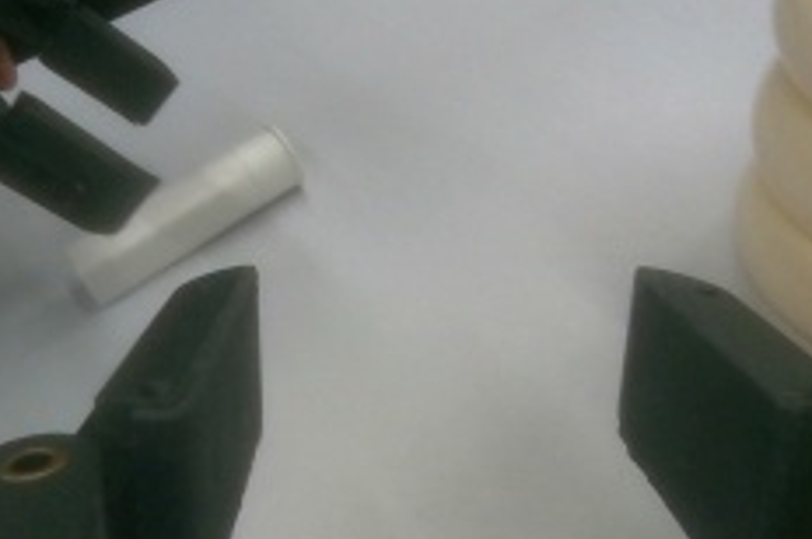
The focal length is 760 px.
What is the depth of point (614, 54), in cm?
32.0
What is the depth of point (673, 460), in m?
0.09
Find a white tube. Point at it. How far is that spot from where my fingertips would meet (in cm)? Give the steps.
Where the fingertips would meet: at (433, 313), depth ≈ 11.2 cm
White tube: at (208, 201), depth ≈ 27.6 cm
Forward = object depth - fingertip depth = 27.6 - 11.2 = 16.4 cm
Right of the fingertips ≈ -6.9 cm
Down from the fingertips ≈ -3.1 cm
Straight-line distance = √(forward² + right² + down²) = √(16.4² + (-6.9)² + (-3.1)²) = 18.1 cm
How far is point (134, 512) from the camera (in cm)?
6.9
